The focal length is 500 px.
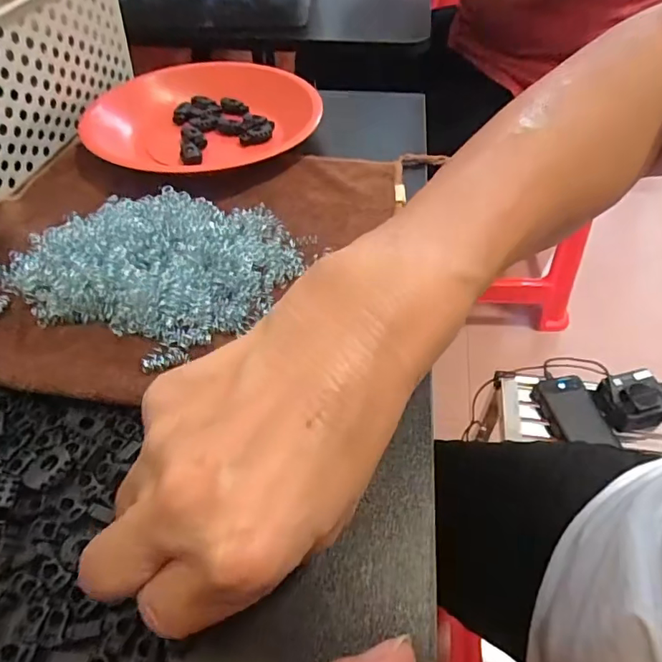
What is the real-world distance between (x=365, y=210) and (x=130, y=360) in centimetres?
19.6

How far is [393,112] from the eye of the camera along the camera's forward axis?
507 mm

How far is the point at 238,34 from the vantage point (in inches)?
24.29

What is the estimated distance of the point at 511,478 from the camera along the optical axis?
1.634ft

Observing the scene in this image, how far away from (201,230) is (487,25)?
0.724 m

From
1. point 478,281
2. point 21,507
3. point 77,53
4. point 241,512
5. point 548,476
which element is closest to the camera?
point 241,512

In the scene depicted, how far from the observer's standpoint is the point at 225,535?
0.141 metres

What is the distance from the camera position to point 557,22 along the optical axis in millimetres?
748

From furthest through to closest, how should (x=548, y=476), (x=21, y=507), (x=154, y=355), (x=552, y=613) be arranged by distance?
(x=548, y=476), (x=552, y=613), (x=154, y=355), (x=21, y=507)

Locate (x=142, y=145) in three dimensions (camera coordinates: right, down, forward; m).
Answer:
(-0.158, -0.156, 0.420)

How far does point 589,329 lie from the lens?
0.773 meters

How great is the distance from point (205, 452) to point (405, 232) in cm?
10.4

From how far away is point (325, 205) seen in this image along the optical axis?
375 millimetres

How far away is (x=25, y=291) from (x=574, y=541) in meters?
0.395

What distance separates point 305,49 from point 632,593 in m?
0.623

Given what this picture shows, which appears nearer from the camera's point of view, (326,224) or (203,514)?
(203,514)

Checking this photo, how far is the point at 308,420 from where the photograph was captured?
0.508 ft

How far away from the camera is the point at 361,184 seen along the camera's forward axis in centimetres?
39.0

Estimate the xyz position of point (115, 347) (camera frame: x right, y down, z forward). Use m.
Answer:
(-0.116, 0.009, 0.269)

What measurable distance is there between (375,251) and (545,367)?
2.360 ft

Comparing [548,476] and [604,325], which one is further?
[604,325]

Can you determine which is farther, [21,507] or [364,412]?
[21,507]

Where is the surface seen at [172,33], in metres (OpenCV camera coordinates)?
(-0.201, -0.377, 0.635)
